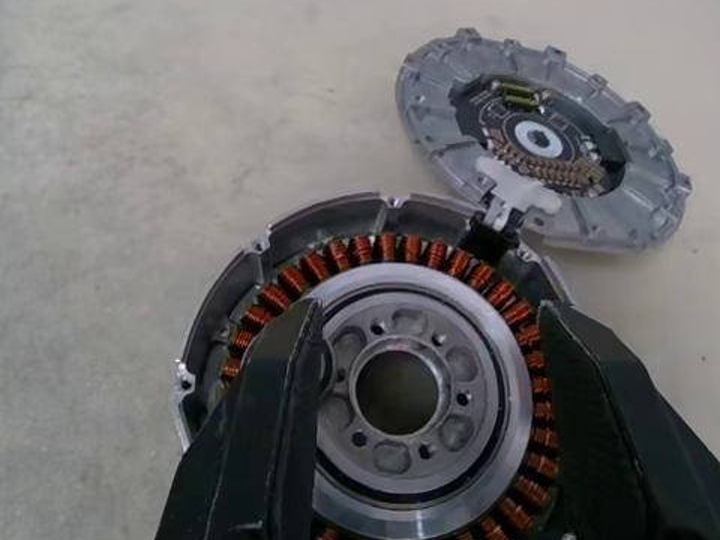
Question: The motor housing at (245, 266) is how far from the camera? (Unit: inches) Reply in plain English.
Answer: The motor housing at (245, 266) has a depth from the camera of 4.5 in.

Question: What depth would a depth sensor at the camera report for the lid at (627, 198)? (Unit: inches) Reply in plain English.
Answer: The lid at (627, 198) has a depth from the camera of 5.6 in.

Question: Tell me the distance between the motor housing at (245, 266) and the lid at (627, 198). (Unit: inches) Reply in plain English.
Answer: The estimated distance from the lid at (627, 198) to the motor housing at (245, 266) is 3.6 in.

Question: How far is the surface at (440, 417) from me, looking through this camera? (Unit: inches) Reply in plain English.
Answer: The surface at (440, 417) is at a depth of 4.4 in.

